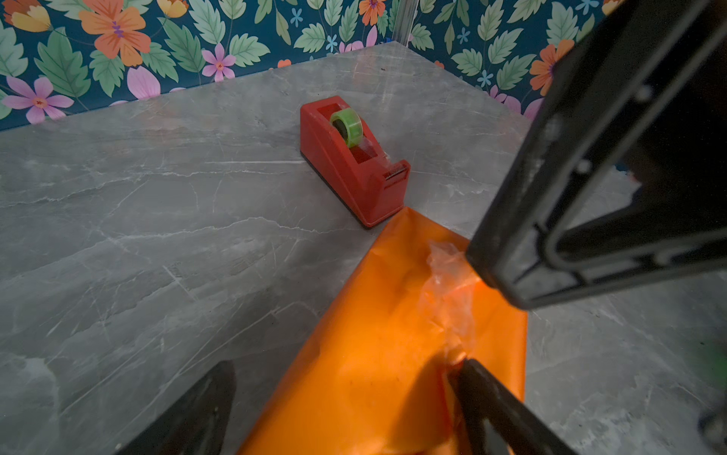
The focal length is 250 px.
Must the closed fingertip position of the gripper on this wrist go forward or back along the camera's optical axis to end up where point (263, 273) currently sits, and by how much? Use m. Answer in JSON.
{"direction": "forward", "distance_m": 0.153}

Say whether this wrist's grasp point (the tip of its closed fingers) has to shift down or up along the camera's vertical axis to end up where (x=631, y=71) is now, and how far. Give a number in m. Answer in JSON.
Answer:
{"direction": "up", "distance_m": 0.080}

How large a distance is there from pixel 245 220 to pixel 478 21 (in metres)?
0.62

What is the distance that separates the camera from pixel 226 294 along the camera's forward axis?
23.3 centimetres

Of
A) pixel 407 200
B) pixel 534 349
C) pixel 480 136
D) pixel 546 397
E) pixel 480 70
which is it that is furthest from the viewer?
pixel 480 70

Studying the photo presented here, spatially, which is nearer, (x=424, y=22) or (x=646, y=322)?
(x=646, y=322)

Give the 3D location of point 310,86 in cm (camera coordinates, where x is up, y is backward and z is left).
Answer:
(23.6, -45.4, 7.4)

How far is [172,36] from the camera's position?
0.39 meters

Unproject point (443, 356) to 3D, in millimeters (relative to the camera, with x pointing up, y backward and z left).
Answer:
(-47, -99, -36)

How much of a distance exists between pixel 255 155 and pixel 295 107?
12.2cm

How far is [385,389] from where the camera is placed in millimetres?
90

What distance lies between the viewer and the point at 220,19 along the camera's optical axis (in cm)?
40.8

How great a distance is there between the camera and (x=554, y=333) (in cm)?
24.9

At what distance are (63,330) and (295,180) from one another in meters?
0.24

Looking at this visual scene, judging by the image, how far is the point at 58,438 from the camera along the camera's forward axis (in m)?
0.17

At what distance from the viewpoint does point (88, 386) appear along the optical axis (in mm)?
184

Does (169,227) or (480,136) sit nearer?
(169,227)

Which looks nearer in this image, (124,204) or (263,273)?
(263,273)

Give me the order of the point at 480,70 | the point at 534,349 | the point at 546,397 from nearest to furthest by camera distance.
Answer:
the point at 546,397 → the point at 534,349 → the point at 480,70

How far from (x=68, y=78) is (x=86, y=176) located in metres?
0.17

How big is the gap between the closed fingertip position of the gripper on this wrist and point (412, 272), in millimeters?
47

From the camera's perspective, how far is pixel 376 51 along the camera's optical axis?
59.4cm

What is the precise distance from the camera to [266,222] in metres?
0.28

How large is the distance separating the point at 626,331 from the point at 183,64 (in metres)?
0.68

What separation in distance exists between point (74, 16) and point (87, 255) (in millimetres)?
305

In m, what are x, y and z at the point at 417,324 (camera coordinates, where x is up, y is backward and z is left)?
(-0.037, -0.104, -0.027)

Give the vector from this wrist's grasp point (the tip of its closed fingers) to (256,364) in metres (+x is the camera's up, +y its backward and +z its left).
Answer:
(-0.052, -0.109, 0.076)
